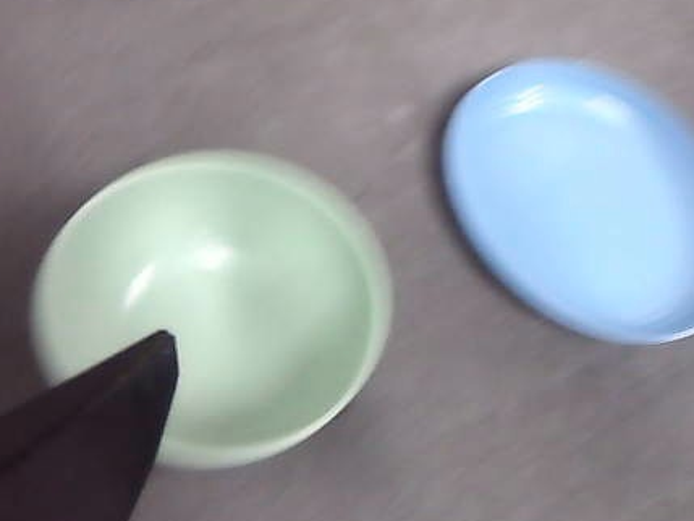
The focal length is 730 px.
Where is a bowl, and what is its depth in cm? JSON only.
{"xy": [214, 303], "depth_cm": 35.3}
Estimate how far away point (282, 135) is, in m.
0.427
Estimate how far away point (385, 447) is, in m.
0.351
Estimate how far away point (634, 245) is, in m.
0.468
